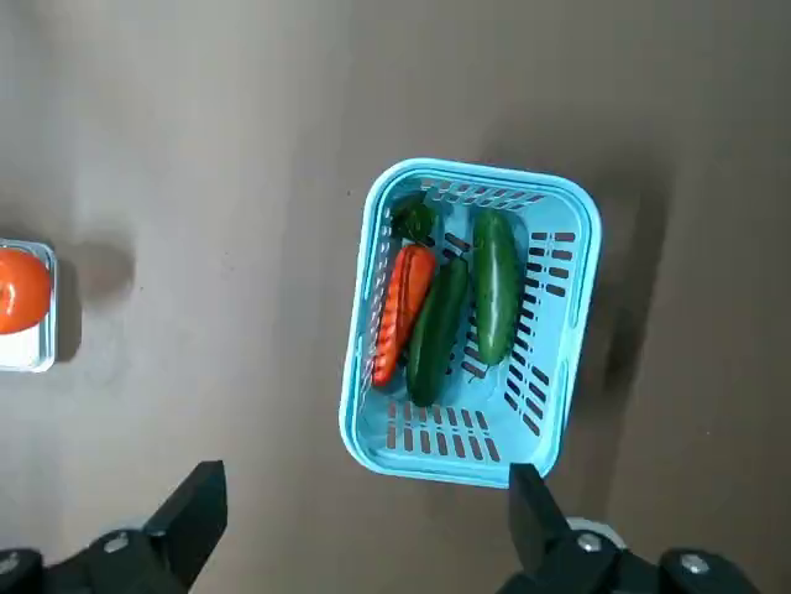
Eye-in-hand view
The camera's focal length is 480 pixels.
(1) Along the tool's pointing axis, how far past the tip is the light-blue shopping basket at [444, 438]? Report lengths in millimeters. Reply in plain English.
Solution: In the gripper's forward direction, the gap from the tips to the light-blue shopping basket at [444, 438] measures 318 millimeters.
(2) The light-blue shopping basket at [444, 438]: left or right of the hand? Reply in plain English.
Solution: The lateral correction needed for the light-blue shopping basket at [444, 438] is to the right.
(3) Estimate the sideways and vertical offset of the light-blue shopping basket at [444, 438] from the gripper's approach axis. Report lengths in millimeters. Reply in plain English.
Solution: To center the light-blue shopping basket at [444, 438] on the tool axis, the gripper moves 55 millimeters right and 125 millimeters down.
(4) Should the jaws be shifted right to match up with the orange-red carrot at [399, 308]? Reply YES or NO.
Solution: YES
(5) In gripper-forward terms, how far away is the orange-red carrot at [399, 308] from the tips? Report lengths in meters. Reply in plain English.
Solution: Along the tool axis, the orange-red carrot at [399, 308] sits beyond the tool tip by 0.367 meters.
